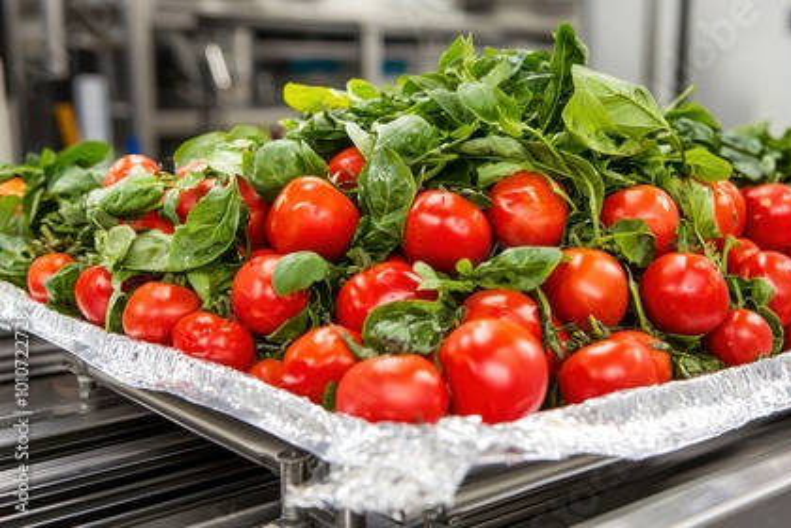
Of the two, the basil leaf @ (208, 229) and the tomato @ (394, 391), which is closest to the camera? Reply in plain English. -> The basil leaf @ (208, 229) and the tomato @ (394, 391) differ in depth, and the closer of them is the tomato.
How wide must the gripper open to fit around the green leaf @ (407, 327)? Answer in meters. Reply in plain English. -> A grasp on the green leaf @ (407, 327) requires a jaw opening of about 0.026 m.
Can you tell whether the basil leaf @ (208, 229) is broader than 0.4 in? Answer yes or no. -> Yes.
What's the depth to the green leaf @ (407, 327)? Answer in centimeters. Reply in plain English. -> The green leaf @ (407, 327) sits 69.2 cm from the camera.
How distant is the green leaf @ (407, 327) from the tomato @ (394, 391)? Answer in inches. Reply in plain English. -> distance from the tomato @ (394, 391) to the green leaf @ (407, 327) is roughly 1.9 in
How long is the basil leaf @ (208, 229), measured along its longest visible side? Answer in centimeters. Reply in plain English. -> Physically, the basil leaf @ (208, 229) is about 5.8 cm in length.
